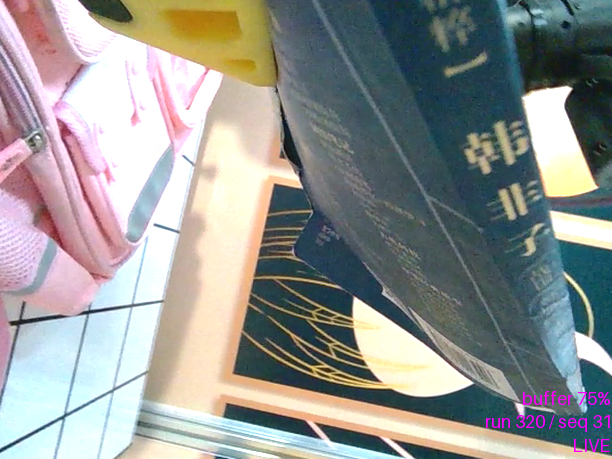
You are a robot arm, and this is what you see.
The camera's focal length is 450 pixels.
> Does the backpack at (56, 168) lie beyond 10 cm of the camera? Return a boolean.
True
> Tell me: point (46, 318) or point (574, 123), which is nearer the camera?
Point (574, 123).
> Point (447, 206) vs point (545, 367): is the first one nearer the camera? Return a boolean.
True
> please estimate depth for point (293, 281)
70.8 cm.
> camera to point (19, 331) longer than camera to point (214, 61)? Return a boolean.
True
